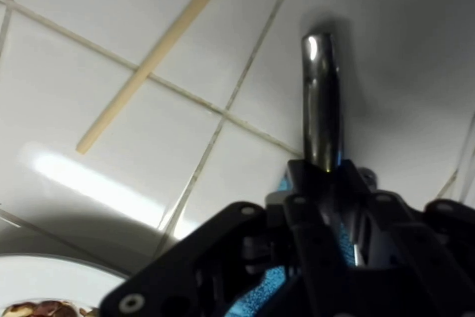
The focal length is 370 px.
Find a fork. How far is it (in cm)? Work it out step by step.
Position in the image: (322, 106)
Edges: (319, 31), (323, 170)
Size in the image = √((323 − 319)² + (170 − 31)²) = 139 px
Physical size ≈ 6.0 cm
Distance from the camera = focal length × physical size ÷ size in the image = 370 × 6.0 ÷ 139 = 16.0 cm
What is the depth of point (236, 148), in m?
0.180
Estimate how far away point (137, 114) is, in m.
0.180
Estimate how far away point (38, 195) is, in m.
0.200
